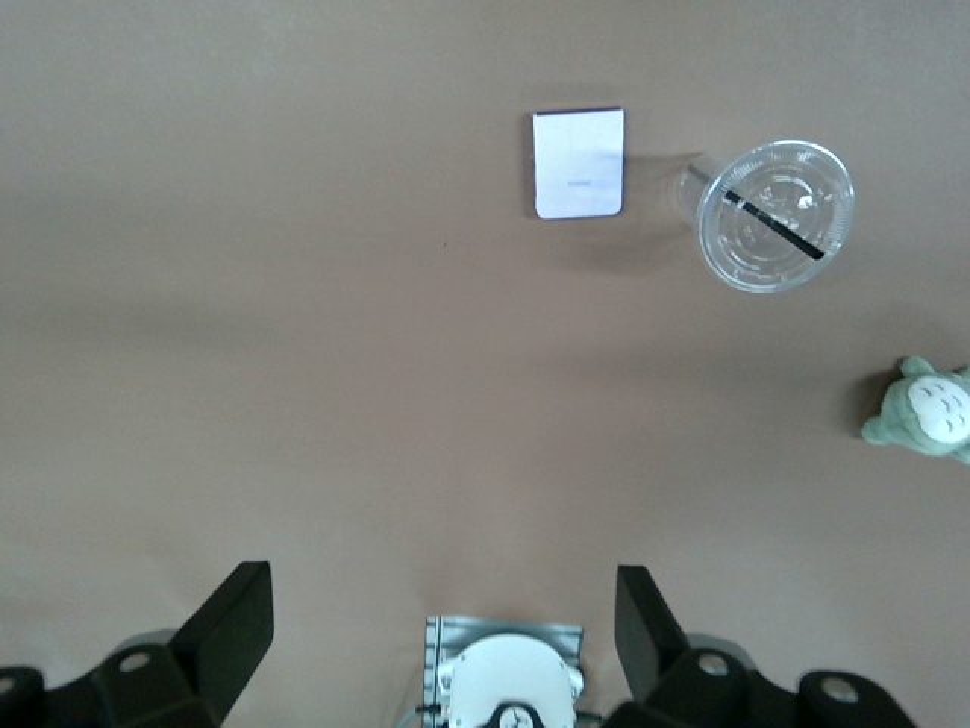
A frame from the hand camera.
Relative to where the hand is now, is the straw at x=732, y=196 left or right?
Right
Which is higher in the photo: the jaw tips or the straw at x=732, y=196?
The straw at x=732, y=196
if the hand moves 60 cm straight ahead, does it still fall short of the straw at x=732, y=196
Nope
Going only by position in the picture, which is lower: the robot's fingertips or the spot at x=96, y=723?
The spot at x=96, y=723
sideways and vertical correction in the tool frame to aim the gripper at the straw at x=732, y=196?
Right 17.0 cm, up 14.4 cm
